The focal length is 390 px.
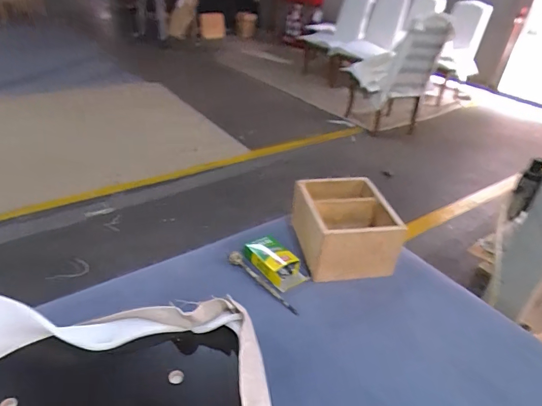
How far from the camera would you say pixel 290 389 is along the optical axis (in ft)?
2.103

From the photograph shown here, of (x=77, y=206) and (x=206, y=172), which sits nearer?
(x=77, y=206)

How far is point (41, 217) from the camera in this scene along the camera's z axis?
2.123 meters

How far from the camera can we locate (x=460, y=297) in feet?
2.627

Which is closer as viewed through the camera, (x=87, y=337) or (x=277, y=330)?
(x=87, y=337)

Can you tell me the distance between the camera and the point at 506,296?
1.315m

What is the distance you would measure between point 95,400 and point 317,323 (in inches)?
15.48

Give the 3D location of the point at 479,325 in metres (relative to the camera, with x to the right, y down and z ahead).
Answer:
(0.408, 0.240, 0.753)

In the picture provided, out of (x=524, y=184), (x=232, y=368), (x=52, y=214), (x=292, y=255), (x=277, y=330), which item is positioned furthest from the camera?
(x=52, y=214)

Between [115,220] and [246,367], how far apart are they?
72.30 inches

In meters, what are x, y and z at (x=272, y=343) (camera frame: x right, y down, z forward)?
(0.003, 0.257, 0.706)

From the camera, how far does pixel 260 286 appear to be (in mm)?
813

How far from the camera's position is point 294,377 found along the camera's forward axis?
2.158ft

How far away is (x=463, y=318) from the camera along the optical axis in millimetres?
763

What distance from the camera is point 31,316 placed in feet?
1.931

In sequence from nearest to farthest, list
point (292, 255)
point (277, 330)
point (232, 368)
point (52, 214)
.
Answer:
point (232, 368), point (277, 330), point (292, 255), point (52, 214)

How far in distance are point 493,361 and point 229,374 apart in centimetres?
48.4

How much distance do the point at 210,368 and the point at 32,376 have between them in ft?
0.821

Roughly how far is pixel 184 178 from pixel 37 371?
2.193 m

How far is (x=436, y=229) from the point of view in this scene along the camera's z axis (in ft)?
7.515

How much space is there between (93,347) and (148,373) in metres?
0.099

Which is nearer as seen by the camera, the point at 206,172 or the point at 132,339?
the point at 132,339

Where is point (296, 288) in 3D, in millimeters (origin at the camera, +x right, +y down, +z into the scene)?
(53, 180, 810)
